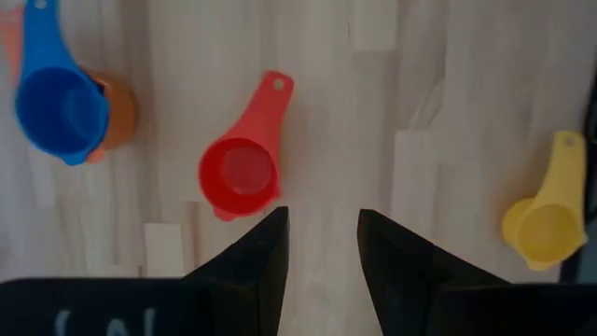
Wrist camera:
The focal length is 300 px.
Question: Imagine wiping the image blank with a sideways stroke beginning at the left border. Does the yellow plastic cup near column 548, row 215 vanish ahead of the centre point?
Answer: no

Question: From the camera's view, is it untrue that the yellow plastic cup near column 548, row 215 is not to the left of the orange cup near column 118, row 114?
Answer: no

Question: If the camera pans right, does the orange cup near column 118, row 114 leave the frame earlier or later than whatever is at the centre right now?
Answer: earlier

